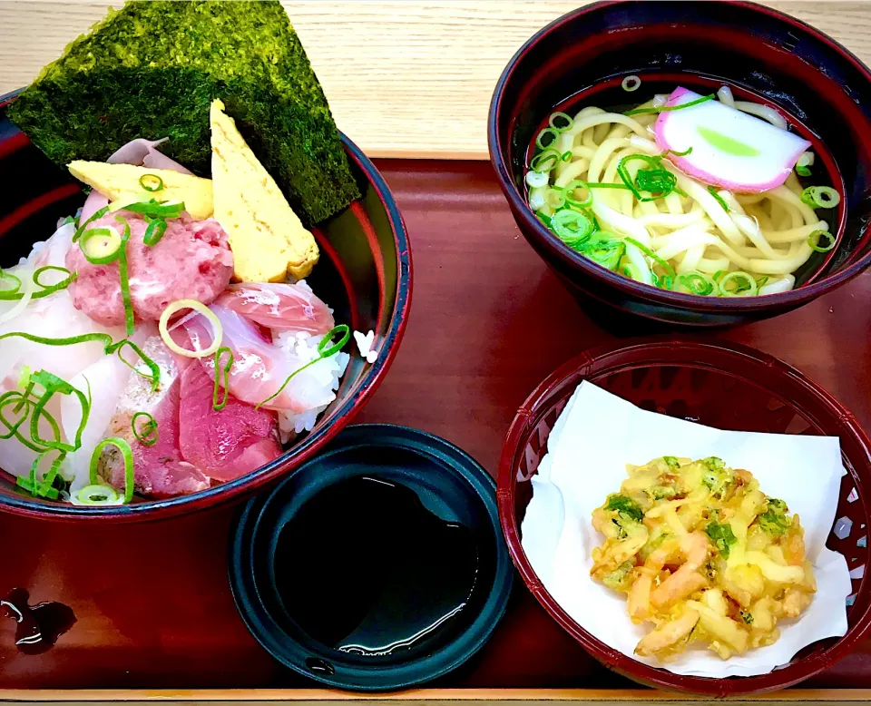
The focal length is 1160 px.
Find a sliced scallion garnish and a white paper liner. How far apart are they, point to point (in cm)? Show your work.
Sliced scallion garnish: at (323, 353), depth ≈ 42.2 cm
White paper liner: at (647, 439), depth ≈ 44.8 cm
Offset across the image ≈ 12.7 cm
Depth offset = 44.8 - 42.2 = 2.6 cm
Distance = √(offset across the image² + depth offset²) = √(12.7² + 2.6²) = 13.0 cm
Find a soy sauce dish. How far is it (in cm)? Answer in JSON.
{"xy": [374, 561], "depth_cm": 43.3}
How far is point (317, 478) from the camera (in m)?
0.450
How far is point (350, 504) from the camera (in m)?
0.446
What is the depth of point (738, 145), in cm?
49.1
